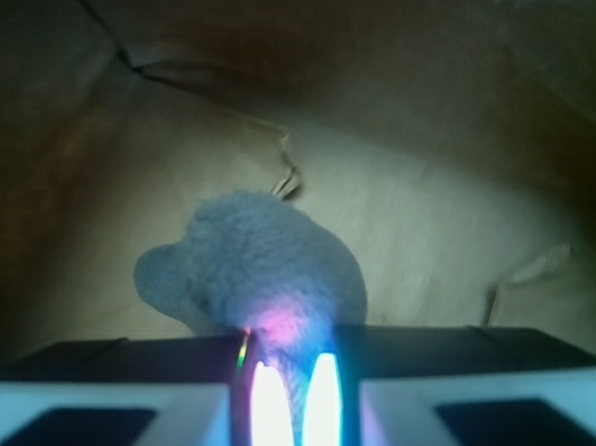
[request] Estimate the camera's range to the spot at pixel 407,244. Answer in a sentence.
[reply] Looking through the camera, the spot at pixel 407,244 is about 15.7 centimeters away.
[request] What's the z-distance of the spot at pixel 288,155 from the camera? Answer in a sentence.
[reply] The picture puts the spot at pixel 288,155 at a depth of 16.5 centimeters.
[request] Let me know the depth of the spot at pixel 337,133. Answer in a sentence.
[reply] The spot at pixel 337,133 appears at a camera distance of 16.6 centimeters.
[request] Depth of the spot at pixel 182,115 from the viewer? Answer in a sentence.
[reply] The estimated depth of the spot at pixel 182,115 from the camera is 16.8 centimeters.
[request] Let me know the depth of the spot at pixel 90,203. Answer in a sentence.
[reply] The spot at pixel 90,203 appears at a camera distance of 15.7 centimeters.
